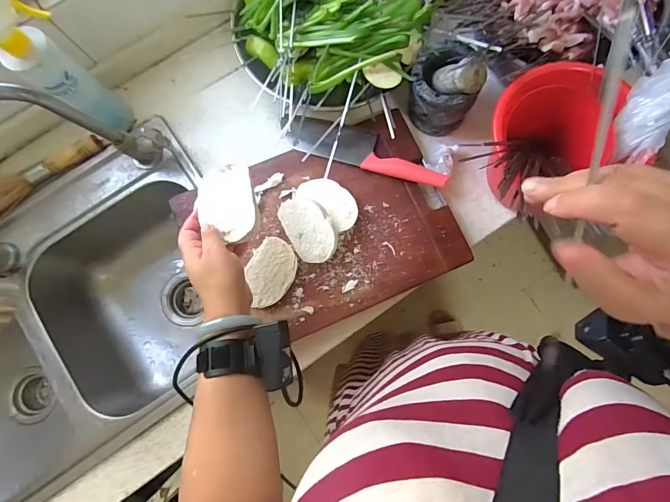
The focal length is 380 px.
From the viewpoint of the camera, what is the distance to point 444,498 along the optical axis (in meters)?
0.230

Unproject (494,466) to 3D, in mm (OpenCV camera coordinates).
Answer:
(113, 153, 259)

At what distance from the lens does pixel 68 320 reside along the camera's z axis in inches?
25.49

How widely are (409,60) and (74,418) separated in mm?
744

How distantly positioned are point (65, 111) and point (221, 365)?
386 millimetres

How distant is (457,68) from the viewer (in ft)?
1.603

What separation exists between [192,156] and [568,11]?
24.41 inches

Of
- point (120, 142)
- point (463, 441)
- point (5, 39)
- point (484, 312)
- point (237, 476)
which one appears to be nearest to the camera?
point (463, 441)

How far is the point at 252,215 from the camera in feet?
1.564

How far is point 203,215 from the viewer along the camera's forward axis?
484 millimetres

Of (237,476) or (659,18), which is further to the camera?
(659,18)

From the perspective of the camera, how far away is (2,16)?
0.464 meters

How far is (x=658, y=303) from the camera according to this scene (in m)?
0.195

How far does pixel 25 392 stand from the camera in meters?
0.838

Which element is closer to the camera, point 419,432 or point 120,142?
point 419,432

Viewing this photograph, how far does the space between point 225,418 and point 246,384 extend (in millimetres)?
36

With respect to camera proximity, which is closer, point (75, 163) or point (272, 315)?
point (272, 315)

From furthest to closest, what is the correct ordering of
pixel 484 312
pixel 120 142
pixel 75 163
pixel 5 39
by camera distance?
1. pixel 484 312
2. pixel 75 163
3. pixel 120 142
4. pixel 5 39

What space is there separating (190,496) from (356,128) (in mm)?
520

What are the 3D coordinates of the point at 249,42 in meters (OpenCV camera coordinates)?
(-0.134, -0.333, 0.610)

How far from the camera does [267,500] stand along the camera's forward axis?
14.15 inches

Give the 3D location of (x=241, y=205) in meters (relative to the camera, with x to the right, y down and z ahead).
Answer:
(-0.116, -0.058, 0.482)

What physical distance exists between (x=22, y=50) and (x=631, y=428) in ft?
2.419
